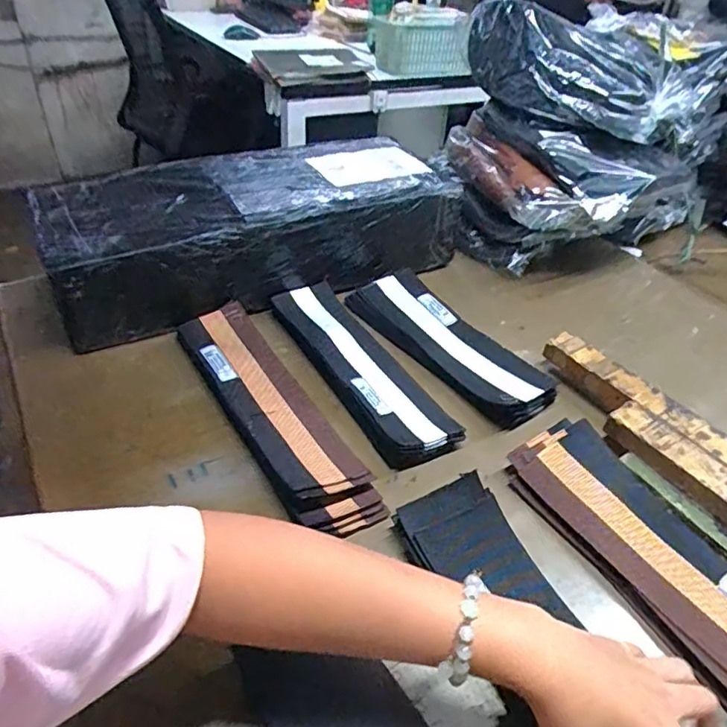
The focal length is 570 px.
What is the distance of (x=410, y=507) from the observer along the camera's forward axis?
18.54 inches

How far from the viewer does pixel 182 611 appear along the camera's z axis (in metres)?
0.294

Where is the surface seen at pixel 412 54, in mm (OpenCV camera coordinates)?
(140, -886, 1631)

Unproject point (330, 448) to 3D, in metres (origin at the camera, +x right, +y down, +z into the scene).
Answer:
(-0.033, 0.085, 0.570)

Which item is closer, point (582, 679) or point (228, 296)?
point (582, 679)

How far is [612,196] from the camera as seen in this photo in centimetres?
72.6

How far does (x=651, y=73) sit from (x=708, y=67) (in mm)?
104

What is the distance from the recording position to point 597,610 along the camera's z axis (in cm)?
45.1

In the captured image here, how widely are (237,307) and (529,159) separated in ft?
1.432

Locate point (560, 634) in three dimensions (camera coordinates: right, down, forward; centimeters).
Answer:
(11.2, 15.4, 32.5)

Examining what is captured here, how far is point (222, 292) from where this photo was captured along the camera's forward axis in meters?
0.702

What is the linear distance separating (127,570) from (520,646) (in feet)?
0.682

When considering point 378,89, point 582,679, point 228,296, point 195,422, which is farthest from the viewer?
point 378,89

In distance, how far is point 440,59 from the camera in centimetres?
165.8

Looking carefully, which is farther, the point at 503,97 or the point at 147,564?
the point at 503,97

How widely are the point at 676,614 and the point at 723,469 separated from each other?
0.148 m

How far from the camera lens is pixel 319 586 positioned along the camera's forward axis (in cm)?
31.1

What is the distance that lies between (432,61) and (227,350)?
1.372 m

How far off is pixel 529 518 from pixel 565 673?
0.205 meters

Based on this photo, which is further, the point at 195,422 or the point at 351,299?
the point at 351,299

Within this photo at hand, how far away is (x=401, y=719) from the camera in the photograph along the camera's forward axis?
1.183 ft

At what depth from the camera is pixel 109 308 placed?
65.1 centimetres

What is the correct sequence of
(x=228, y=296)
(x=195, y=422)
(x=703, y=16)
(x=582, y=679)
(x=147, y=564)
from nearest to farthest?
1. (x=147, y=564)
2. (x=582, y=679)
3. (x=195, y=422)
4. (x=228, y=296)
5. (x=703, y=16)
